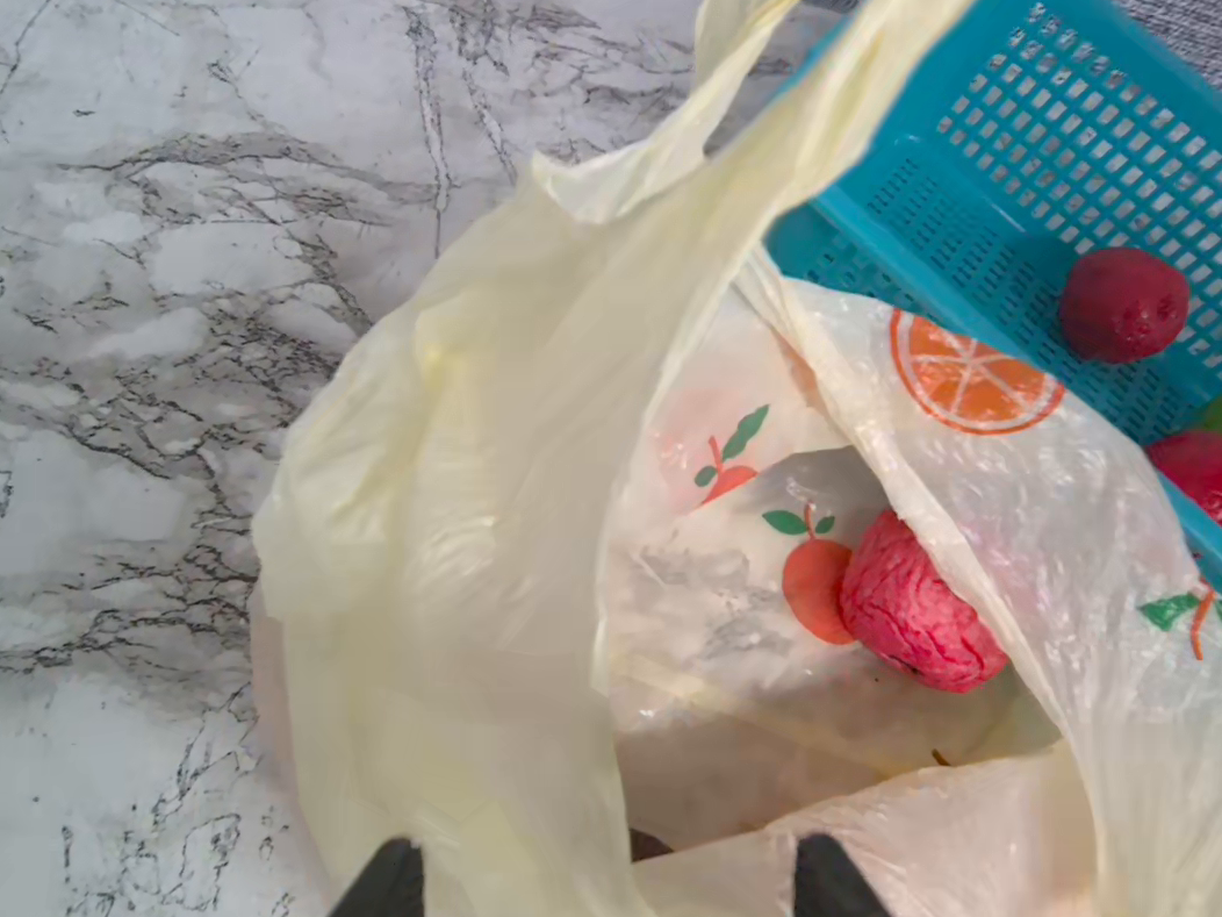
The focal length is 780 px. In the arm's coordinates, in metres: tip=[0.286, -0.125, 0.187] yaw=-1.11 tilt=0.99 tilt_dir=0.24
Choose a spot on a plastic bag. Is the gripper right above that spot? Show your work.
Plastic bag: pixel (1118, 869)
Where the gripper would land: (422, 875)
Error right in the image: about 0.180 m
Error up in the image: about 0.000 m
Image right, in the arm's axes = (cos(yaw), sin(yaw)) = (cos(-1.11), sin(-1.11)) = (0.445, -0.896)
Image up, in the arm's axes = (-sin(yaw), cos(yaw)) = (0.896, 0.445)
Move = error right * image right + error up * image up = 0.180 * (0.445, -0.896) + 0.000 * (0.896, 0.445) = (0.080, -0.161) m
Target = tip + move = (0.286, -0.125) + (0.080, -0.161) = (0.366, -0.286) m
Length of the move = sqrt(0.080^2 + (-0.161)^2) = 0.180 m
Lined up (within 0.02 m)? 0.180 >= 0.02, so no
